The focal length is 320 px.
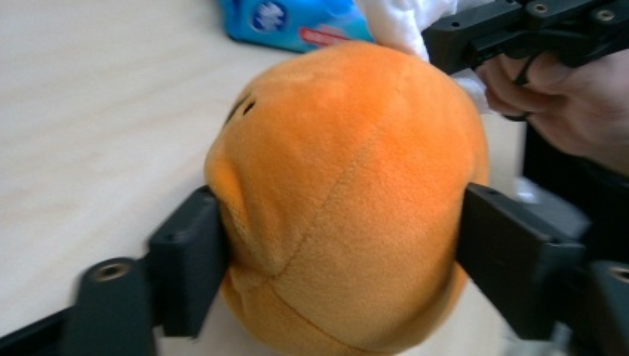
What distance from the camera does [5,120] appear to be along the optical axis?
0.176 metres

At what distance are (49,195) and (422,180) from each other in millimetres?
177

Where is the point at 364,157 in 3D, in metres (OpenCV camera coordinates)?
(0.011, -0.005, 0.074)

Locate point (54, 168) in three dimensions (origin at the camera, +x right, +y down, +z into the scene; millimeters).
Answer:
(-137, -5, 168)

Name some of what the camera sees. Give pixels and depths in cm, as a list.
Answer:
- ball (349, 193): 7.4 cm

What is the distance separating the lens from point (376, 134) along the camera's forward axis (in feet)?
0.248

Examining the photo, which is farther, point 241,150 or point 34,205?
point 34,205

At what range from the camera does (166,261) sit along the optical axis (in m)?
0.065

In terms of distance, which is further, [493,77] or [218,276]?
[493,77]

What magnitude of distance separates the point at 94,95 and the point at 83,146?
0.045 m

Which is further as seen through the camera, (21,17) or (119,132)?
(21,17)

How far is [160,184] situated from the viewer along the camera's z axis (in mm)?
184

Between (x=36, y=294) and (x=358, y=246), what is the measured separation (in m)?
0.141

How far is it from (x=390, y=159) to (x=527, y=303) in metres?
0.042

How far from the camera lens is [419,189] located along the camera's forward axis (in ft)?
0.256

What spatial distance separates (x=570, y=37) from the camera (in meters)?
0.124

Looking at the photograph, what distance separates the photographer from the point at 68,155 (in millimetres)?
175

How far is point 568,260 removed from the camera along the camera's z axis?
0.211 feet
